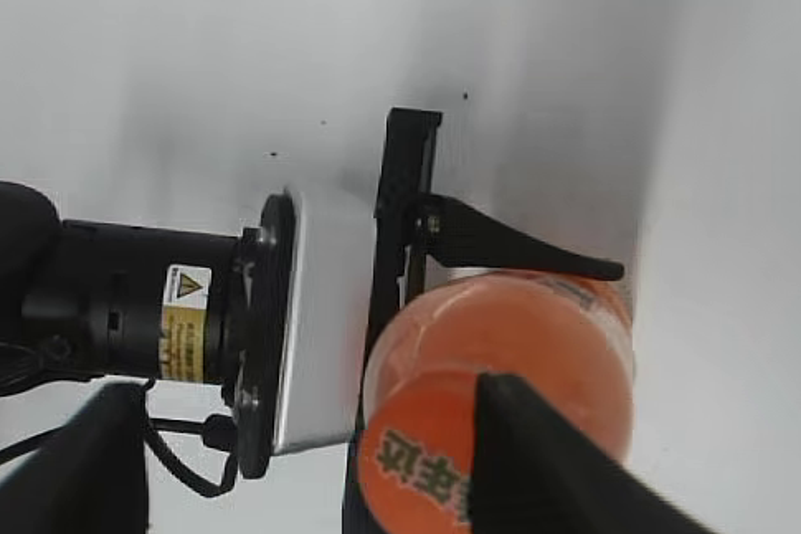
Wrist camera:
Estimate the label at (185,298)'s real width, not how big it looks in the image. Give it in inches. 0.6 inches
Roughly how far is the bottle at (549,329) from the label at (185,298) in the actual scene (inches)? 5.2 inches
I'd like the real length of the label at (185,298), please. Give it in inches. 1.6 inches
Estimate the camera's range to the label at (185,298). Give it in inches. 10.6 inches
